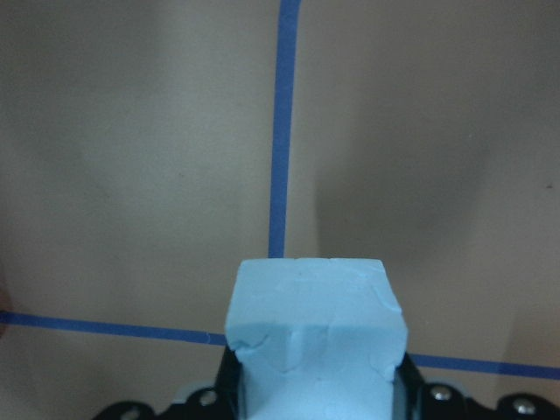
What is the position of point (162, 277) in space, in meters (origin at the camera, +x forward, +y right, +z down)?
(0.272, -0.083, 0.047)

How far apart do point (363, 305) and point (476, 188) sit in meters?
0.13

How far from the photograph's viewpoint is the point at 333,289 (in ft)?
0.50

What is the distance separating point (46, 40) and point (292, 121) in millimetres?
142

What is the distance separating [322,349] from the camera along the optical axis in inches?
5.18

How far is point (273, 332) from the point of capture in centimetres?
13.0

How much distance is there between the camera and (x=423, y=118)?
221 mm

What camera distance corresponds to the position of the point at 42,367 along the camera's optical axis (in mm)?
310

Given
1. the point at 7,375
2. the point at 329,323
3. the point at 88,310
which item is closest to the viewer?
the point at 329,323

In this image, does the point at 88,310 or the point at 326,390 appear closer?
the point at 326,390

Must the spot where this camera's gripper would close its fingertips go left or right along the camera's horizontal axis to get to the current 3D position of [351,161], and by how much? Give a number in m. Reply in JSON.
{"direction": "right", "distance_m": 0.027}

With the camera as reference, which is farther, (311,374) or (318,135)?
(318,135)

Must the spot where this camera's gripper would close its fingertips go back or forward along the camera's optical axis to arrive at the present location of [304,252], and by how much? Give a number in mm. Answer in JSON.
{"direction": "forward", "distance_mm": 97}

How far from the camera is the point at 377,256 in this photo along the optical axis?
0.25 metres

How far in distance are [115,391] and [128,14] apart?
0.883 ft

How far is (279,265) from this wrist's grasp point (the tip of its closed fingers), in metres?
0.04

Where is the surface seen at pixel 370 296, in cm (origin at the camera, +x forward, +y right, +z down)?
(14.8, 3.1, 3.2)

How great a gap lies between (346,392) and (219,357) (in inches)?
7.00

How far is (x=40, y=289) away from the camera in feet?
0.93

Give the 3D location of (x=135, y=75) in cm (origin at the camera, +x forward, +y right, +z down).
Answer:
(22.4, -8.3, -7.3)

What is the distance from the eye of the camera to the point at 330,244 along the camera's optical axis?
0.829 ft

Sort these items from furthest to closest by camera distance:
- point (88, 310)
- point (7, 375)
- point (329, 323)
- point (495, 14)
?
point (7, 375) > point (88, 310) > point (495, 14) > point (329, 323)

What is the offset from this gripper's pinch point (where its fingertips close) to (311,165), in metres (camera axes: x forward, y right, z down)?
(0.076, 0.005, -0.084)

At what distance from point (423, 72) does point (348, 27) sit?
4.6cm

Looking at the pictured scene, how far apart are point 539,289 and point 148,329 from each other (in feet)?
0.86

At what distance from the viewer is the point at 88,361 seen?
304mm

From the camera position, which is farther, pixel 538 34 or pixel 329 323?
pixel 538 34
